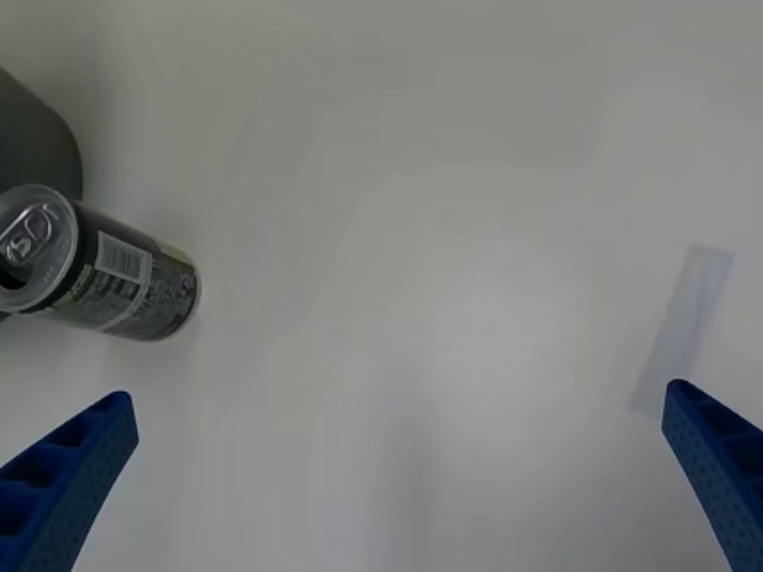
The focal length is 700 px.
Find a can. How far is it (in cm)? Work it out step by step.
Pixel: (43, 251)
Endpoints: (75, 325), (98, 213)
Size in the image = √((98 - 75)² + (325 - 213)²) = 114 px
Physical size ≈ 4.9 cm
Distance from the camera = focal length × physical size / size in the image = 700 × 4.9 / 114 = 30.1 cm
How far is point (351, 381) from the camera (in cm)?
34.3
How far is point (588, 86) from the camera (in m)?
0.362
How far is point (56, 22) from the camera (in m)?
0.449
